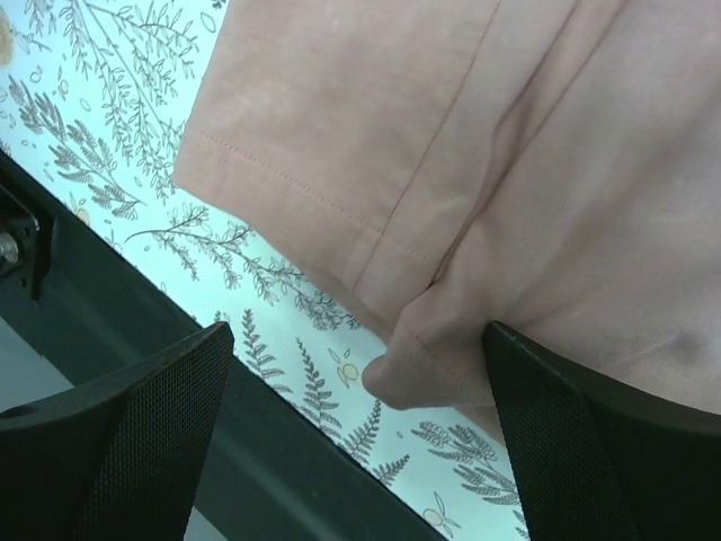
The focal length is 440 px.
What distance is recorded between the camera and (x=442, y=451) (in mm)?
178

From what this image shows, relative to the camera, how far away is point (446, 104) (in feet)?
0.458

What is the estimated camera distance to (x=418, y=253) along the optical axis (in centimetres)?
15.7

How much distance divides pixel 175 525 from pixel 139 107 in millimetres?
176

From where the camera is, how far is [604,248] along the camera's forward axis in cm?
12.8

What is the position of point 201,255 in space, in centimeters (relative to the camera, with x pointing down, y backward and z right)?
(-1.0, -20.9, -7.5)

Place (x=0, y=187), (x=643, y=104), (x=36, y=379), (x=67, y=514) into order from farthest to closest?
(x=36, y=379), (x=0, y=187), (x=643, y=104), (x=67, y=514)

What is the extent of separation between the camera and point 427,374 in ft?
0.479

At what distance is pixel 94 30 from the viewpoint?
20.0 centimetres

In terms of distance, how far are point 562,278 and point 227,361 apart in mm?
108

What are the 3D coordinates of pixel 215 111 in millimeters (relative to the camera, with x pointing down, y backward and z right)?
(-67, -180, -60)

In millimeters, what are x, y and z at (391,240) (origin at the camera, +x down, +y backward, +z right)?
(-13, -162, 11)

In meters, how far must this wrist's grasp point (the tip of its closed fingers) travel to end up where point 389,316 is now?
0.018

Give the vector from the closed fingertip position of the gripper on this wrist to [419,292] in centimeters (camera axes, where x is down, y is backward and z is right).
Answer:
(-1.3, -0.6, 2.2)

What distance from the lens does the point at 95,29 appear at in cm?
19.9

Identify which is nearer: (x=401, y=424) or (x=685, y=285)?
(x=685, y=285)

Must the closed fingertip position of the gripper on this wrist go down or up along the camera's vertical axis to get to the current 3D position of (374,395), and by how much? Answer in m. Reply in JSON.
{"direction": "down", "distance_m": 0.023}

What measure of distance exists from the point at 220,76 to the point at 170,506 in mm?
152

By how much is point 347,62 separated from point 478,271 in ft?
0.273

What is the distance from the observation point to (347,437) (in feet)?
0.654

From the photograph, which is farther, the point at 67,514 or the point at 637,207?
the point at 637,207

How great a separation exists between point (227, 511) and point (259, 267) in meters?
0.159

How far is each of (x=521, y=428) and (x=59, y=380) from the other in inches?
12.60

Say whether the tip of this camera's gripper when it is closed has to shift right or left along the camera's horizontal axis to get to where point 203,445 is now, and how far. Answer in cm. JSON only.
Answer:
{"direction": "left", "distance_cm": 4.3}

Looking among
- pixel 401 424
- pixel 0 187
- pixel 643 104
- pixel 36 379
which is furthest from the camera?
pixel 36 379

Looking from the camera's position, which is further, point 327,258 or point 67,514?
point 327,258

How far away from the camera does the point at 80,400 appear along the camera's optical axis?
0.082 metres
